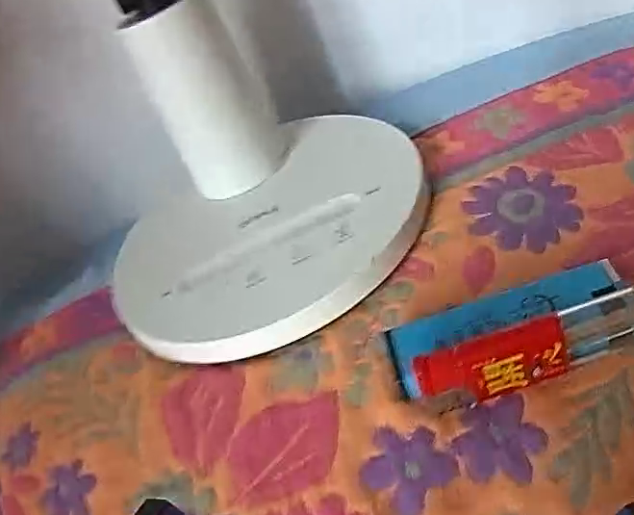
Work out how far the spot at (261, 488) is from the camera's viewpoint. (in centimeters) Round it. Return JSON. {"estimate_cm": 17}
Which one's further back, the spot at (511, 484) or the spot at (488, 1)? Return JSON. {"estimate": "spot at (488, 1)"}
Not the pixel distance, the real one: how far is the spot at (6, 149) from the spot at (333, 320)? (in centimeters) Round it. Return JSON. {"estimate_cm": 23}
